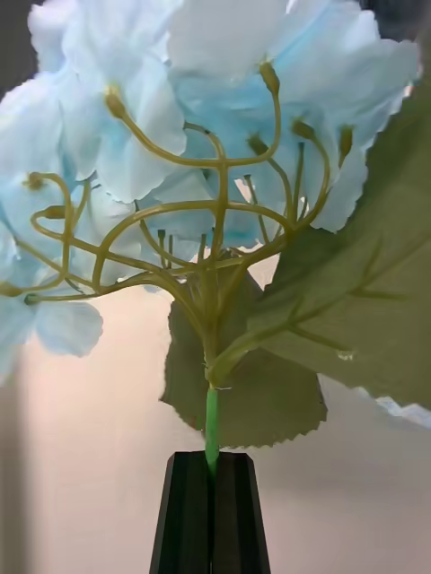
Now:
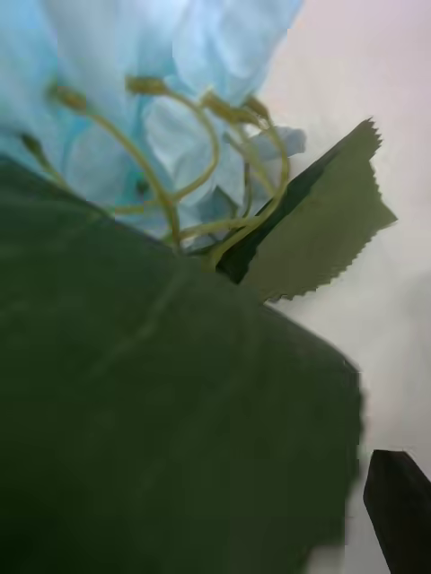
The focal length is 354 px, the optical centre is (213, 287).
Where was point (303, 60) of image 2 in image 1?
out of view
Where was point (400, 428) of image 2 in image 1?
out of view
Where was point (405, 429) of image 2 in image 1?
out of view
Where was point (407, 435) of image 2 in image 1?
out of view
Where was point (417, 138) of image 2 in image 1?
out of view
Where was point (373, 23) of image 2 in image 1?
out of view
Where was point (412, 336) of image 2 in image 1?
out of view
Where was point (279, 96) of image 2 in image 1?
out of view
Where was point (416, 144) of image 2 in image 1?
out of view
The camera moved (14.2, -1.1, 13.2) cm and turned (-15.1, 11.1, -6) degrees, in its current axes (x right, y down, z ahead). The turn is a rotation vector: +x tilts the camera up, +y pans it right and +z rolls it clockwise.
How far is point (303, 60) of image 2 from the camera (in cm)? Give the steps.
In image 1: out of view, so can't triangulate
Depth ≈ 19.3 cm
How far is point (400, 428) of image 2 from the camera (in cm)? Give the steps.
In image 1: out of view, so can't triangulate
Depth ≈ 15.0 cm
